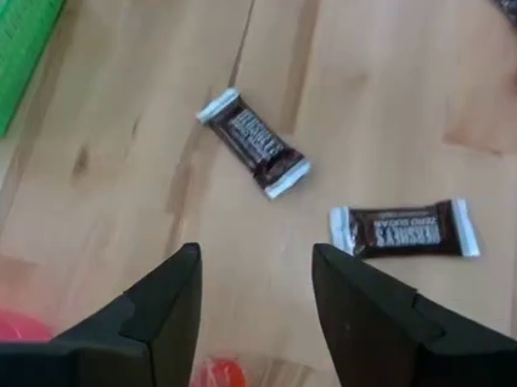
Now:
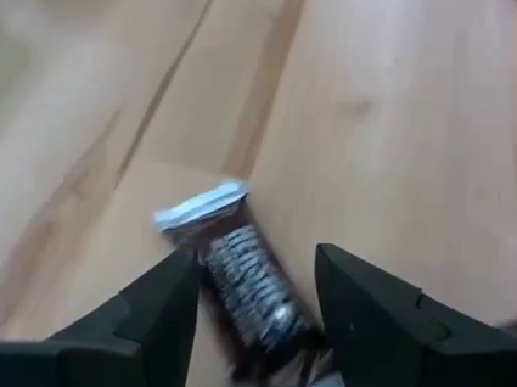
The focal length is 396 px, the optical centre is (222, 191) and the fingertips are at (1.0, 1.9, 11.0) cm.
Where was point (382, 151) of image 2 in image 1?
[371, 110]
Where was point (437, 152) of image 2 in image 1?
[402, 108]
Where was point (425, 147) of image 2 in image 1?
[395, 106]
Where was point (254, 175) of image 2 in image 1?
[297, 132]
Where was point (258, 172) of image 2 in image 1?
[299, 130]
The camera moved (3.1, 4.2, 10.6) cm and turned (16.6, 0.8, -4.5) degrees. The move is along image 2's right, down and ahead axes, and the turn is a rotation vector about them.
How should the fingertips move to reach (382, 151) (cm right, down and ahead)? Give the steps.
Match in image 1: (371, 110)
Lens distortion: small
Corrected for the turn = (371, 110) rotated by (-16.6, -0.8, 4.5) degrees = (364, 237)
Shift in y = 237 - 151 = 86 px
Pixels from centre = 237 - 191 = 46 px
Depth = (focal length * move down - pixels from centre * move ahead) / shift = (396 * 4.2 - 46 * 10.6) / 86 = (1663.2 - 487.6) / 86 = 1175.6 / 86 = 13.7 cm
Right of the camera = (x - centre x) * depth / focal length = (382 - 222) * 13.7 / 396 = 5.5 cm
Down from the camera = (y - centre y) * depth / focal length = (151 - 191) * 13.7 / 396 = -1.4 cm
From the fingertips = (right, down, depth) - fingertips = (5.5, -1.4, 13.7) - (1.0, 1.9, 11.0) = (4.5, -3.3, 2.7) cm
Between the fingers? no
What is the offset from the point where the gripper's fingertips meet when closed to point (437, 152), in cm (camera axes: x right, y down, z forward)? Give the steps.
Match in image 1: (402, 108)
Lens distortion: small
Corrected for the turn = (402, 108) rotated by (-16.6, -0.8, 4.5) degrees = (394, 238)
Shift in y = 238 - 152 = 86 px
Pixels from centre = 238 - 191 = 47 px
Depth = (focal length * move down - pixels from centre * move ahead) / shift = (396 * 4.2 - 47 * 10.6) / 86 = (1663.2 - 498.2) / 86 = 1165 / 86 = 13.5 cm
Right of the camera = (x - centre x) * depth / focal length = (437 - 222) * 13.5 / 396 = 7.3 cm
Down from the camera = (y - centre y) * depth / focal length = (152 - 191) * 13.5 / 396 = -1.3 cm
From the fingertips = (right, down, depth) - fingertips = (7.3, -1.3, 13.5) - (1.0, 1.9, 11.0) = (6.3, -3.2, 2.5) cm
Between the fingers? no
